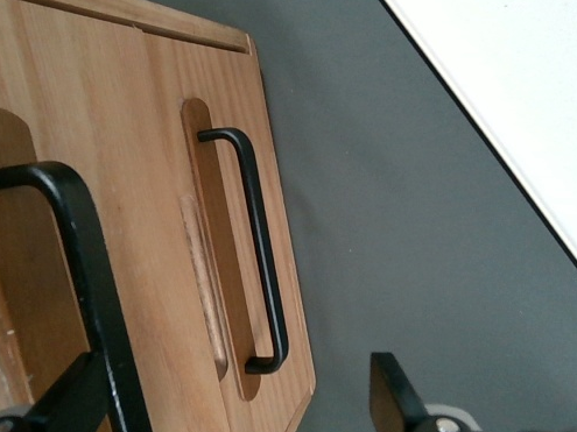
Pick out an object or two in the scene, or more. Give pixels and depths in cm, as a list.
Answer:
- black handle (93,267): 14.8 cm

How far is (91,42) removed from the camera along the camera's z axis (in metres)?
0.205

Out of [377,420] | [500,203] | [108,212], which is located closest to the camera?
[377,420]

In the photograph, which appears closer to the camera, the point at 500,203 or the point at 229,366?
the point at 229,366

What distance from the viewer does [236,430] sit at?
29.8 centimetres

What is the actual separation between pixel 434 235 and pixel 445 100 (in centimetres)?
11.0

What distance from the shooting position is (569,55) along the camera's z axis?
318 mm

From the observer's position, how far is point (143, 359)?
216mm

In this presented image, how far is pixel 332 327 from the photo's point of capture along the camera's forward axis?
0.438 meters

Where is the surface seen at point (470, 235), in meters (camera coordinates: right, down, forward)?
(0.146, 0.016, 0.372)

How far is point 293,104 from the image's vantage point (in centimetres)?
39.5

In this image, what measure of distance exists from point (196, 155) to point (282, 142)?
13.9 cm

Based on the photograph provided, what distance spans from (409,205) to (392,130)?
6.4 centimetres

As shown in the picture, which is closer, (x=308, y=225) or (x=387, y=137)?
(x=387, y=137)

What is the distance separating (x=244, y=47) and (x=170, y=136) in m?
0.153

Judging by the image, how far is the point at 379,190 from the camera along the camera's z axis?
1.273 feet

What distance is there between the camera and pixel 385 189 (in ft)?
1.268

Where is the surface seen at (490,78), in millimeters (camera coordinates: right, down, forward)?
(148, -102, 337)
